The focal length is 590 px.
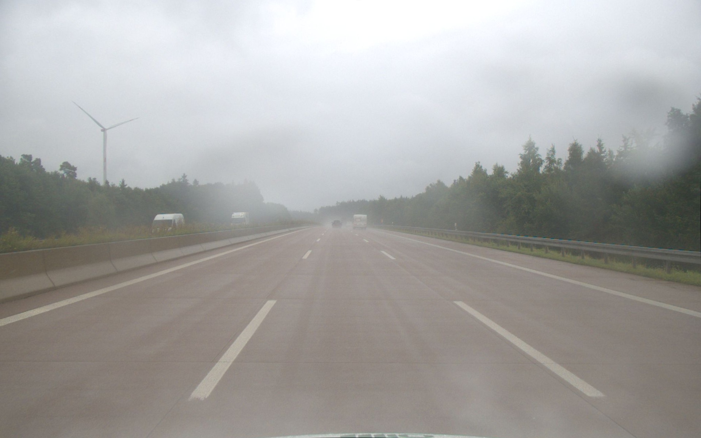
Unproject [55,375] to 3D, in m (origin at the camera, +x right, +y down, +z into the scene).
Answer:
(-2.96, 1.50, 5.80)

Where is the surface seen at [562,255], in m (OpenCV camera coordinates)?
(8.52, 1.58, 24.34)

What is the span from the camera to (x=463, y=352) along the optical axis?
688 centimetres

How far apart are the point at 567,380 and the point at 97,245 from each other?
1302 centimetres

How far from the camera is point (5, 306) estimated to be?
10016mm

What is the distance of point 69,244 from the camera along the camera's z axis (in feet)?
45.0

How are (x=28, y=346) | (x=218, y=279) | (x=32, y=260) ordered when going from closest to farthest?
(x=28, y=346) → (x=32, y=260) → (x=218, y=279)

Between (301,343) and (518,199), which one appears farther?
(518,199)

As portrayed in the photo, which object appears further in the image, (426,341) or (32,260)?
(32,260)

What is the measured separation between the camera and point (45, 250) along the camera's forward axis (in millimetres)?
12701

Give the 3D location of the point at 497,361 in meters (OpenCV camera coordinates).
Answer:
(1.55, 1.52, 6.45)

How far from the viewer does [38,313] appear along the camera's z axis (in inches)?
368

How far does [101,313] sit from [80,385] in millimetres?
4259

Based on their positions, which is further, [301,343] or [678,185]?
[678,185]

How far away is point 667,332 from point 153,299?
868 cm

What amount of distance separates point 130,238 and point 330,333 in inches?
467

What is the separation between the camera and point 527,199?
7353 centimetres

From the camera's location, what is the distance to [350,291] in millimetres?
12523

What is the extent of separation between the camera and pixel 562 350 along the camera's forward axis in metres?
7.04

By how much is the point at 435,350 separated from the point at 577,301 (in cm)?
530

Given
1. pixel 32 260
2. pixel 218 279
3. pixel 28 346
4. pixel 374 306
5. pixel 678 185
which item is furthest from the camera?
pixel 678 185

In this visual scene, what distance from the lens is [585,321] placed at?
908 centimetres

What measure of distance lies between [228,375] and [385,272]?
11.6 m
